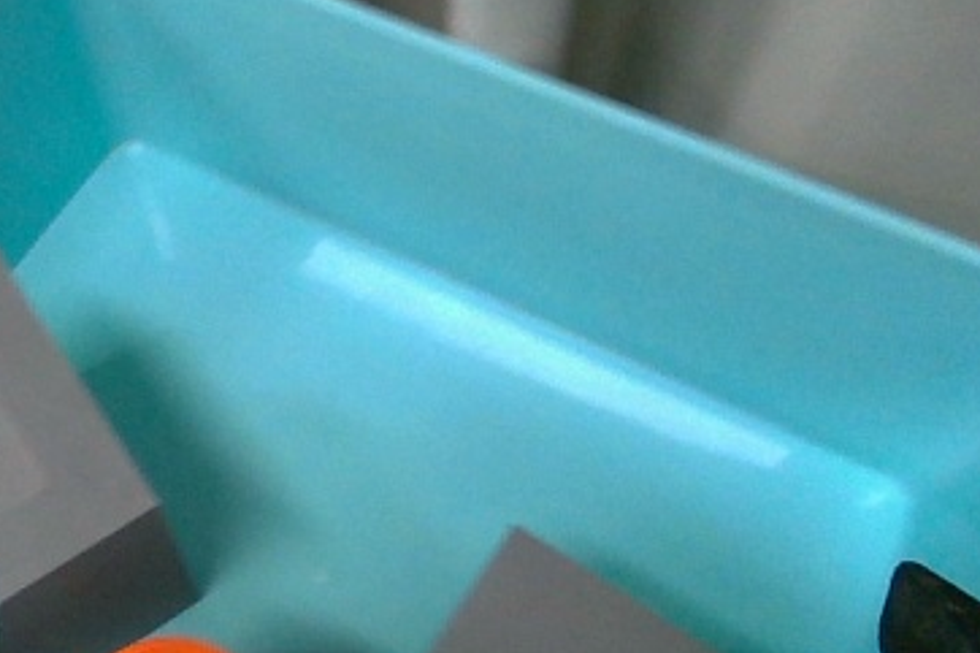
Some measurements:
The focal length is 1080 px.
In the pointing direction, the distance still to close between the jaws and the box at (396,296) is 252 mm.
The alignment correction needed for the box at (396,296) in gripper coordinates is 14 mm right and 99 mm down.
